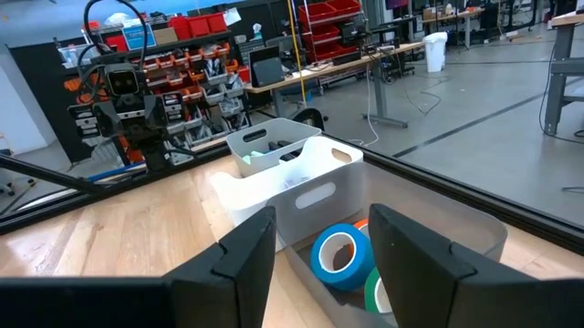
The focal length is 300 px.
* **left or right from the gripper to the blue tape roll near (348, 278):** Right
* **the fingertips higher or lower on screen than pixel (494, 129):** Lower
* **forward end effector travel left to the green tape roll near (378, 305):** 8.4cm
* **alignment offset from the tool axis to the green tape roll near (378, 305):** Right: 5.8cm, down: 13.2cm
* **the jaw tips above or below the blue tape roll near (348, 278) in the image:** Above
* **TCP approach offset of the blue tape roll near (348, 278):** 12.0cm
